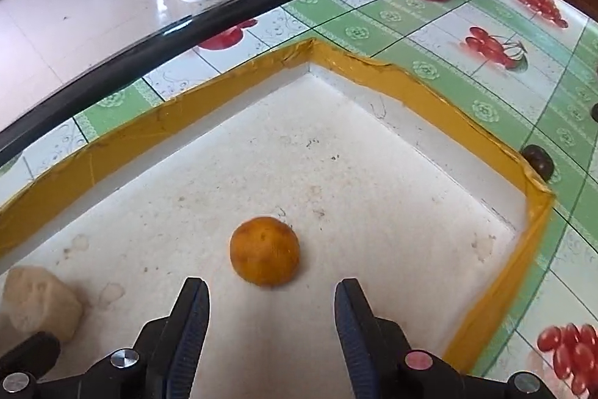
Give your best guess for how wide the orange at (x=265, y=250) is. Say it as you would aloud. Three centimetres.
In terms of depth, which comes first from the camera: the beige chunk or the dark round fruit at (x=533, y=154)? The beige chunk.
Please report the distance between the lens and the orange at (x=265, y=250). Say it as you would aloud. Sixteen centimetres.
